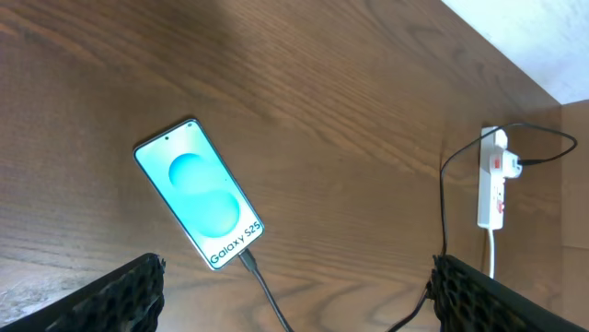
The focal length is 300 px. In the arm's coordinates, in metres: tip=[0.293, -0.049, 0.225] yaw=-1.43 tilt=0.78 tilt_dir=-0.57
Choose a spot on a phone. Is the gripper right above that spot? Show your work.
Phone: pixel (180, 162)
Spot straight below the gripper: (165, 222)
Offset right in the picture ≈ 0.010 m
Offset up in the picture ≈ 0.058 m
Picture right, in the arm's axes = (cos(yaw), sin(yaw)) = (cos(-1.43), sin(-1.43)) = (0.140, -0.990)
Picture up, in the arm's axes = (-sin(yaw), cos(yaw)) = (0.990, 0.140)
Move = offset right × picture right + offset up × picture up = 0.010 × (0.140, -0.990) + 0.058 × (0.990, 0.140) = (0.059, -0.002) m
Target = tip + move = (0.293, -0.049) + (0.059, -0.002) = (0.352, -0.051) m
Length of the move = √(0.059² + (-0.002)²) = 0.059 m
Lined up (within 0.02 m)? 0.059 ≥ 0.02, so no
